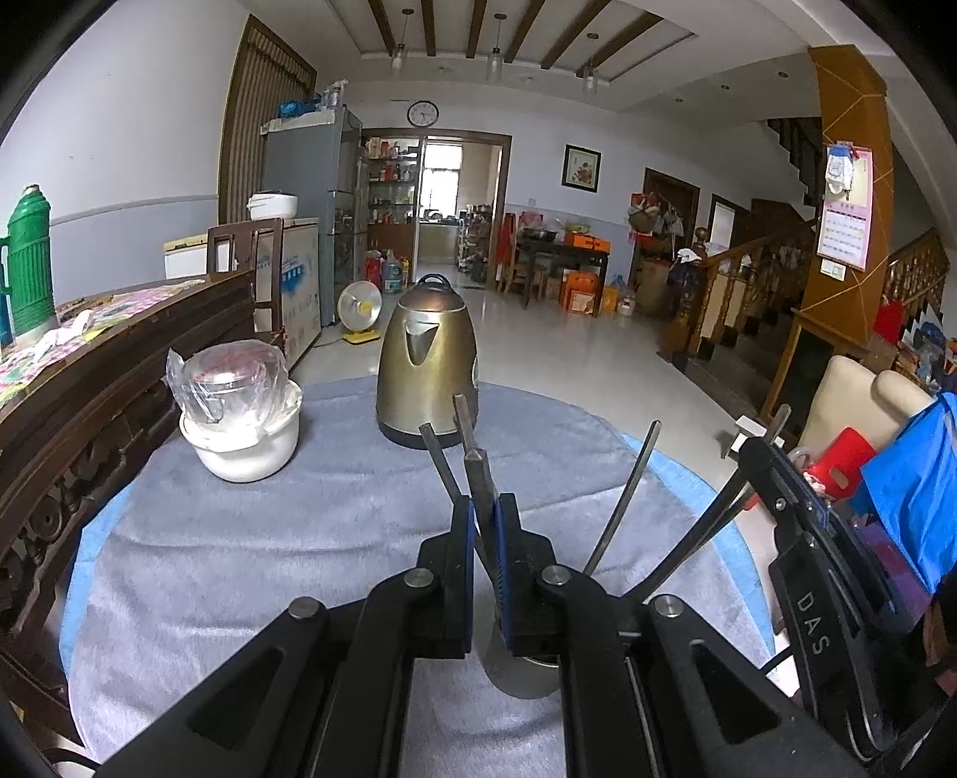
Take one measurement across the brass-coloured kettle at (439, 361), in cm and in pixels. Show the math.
Real size ≈ 13.3 cm
Edges: (379, 361), (477, 361)
Size in the image = 477 − 379 = 98 px
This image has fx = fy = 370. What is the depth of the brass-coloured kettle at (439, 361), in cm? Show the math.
Distance = focal length × real size / size in the image = 370 × 13.3 / 98 = 50.2 cm
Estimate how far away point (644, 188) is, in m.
3.761
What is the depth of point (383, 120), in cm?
316.9
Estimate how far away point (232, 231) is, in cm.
112.5
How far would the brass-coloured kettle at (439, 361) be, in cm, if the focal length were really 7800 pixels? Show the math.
Distance = focal length × real size / size in the image = 7800 × 13.3 / 98 = 1058.6 cm
